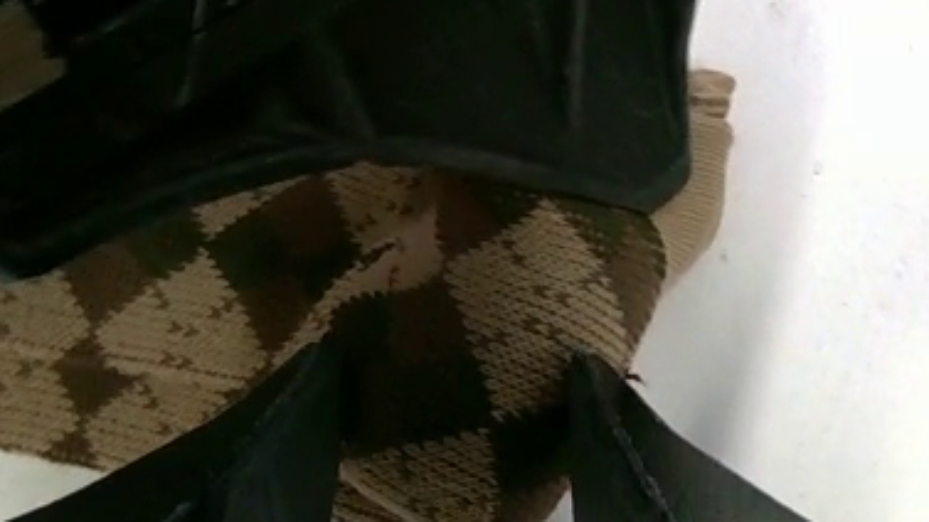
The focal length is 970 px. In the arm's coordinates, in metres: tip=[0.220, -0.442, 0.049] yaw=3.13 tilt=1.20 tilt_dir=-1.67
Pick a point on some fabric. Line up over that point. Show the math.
Fabric: pixel (462, 286)
Spot straight below the gripper: (454, 373)
Gap right in the image ≈ 0.001 m
Gap up in the image ≈ 0.014 m
Image right, in the arm's axes = (cos(yaw), sin(yaw)) = (cos(3.13), sin(3.13)) = (-1.000, 0.012)
Image up, in the arm's axes = (-sin(yaw), cos(yaw)) = (-0.012, -1.000)
Move = gap right * image right + gap up * image up = 0.001 * (-1.000, 0.012) + 0.014 * (-0.012, -1.000) = (-0.001, -0.014) m
New position = tip + move = (0.220, -0.442) + (-0.001, -0.014) = (0.219, -0.456) m
Distance to move = sqrt((-0.001)^2 + (-0.014)^2) = 0.014 m
Lined up to begin with (within 0.02 m)? 0.014 < 0.02, so yes
